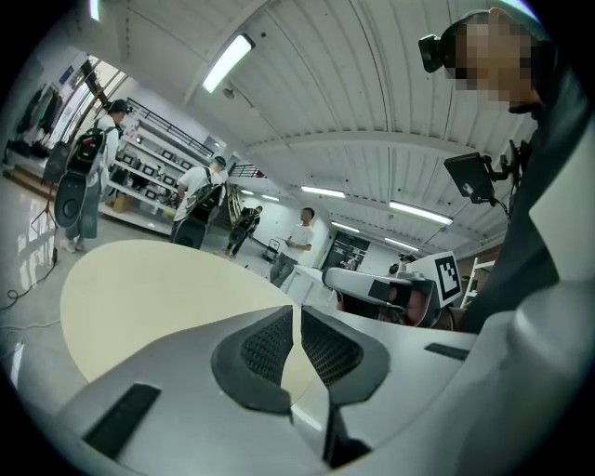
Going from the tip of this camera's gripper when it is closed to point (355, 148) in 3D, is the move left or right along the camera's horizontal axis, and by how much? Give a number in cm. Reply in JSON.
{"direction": "right", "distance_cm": 101.7}

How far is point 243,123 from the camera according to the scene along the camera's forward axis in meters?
2.573

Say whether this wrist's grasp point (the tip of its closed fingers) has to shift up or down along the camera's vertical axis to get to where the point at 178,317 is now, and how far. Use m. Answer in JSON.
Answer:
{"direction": "down", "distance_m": 0.193}

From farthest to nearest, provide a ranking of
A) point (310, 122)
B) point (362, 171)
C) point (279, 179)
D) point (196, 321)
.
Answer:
point (279, 179)
point (362, 171)
point (310, 122)
point (196, 321)

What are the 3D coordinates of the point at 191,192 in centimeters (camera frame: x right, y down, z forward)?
(-123.7, -53.8, 134.9)

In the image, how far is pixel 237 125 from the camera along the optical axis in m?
2.704

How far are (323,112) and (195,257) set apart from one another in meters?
2.494

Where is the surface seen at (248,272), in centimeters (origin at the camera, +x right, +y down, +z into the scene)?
(-37.5, 25.2, 101.2)

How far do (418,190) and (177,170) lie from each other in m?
5.048

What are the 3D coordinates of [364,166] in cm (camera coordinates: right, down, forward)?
(134.9, -148.0, 252.5)

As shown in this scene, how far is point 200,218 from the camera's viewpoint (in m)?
1.413

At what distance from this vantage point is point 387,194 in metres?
3.005

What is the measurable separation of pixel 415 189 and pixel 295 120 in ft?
9.019

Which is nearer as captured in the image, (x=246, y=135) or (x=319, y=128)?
(x=319, y=128)

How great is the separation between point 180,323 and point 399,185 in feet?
12.095

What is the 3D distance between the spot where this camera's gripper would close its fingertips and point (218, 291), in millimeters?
658

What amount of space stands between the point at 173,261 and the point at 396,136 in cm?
268.7

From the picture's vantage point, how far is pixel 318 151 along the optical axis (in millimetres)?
2697

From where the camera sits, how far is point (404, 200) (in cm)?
292.0

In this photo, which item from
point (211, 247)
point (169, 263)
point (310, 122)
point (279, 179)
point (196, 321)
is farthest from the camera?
point (279, 179)

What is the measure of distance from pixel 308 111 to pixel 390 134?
4.239ft

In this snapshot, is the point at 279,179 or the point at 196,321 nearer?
the point at 196,321

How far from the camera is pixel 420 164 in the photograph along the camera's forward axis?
176.3 cm

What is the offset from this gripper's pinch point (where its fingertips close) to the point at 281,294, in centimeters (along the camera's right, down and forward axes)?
(-12.5, 31.9, 80.6)

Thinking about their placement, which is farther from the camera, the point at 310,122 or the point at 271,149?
the point at 271,149

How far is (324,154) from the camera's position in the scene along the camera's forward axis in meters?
2.734

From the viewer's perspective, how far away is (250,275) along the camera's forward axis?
0.977 meters
